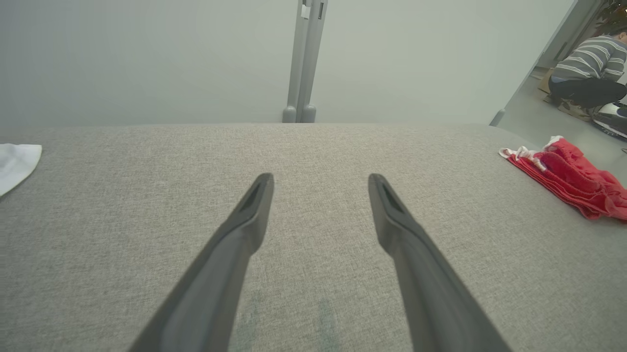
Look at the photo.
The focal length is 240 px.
Roughly how far is the grey post at (303,58) from the point at (57,275) in the actual scene, in cm? A rough figure will do. Answer: approx. 58 centimetres
What's the depth to the point at (200,181), in cm? A rough figure will do. Answer: approx. 22 centimetres
Compute the norm of the vector from the point at (266,287) to the point at (465,197). Report lengths in cm. A rough figure will do. Answer: approx. 24 centimetres
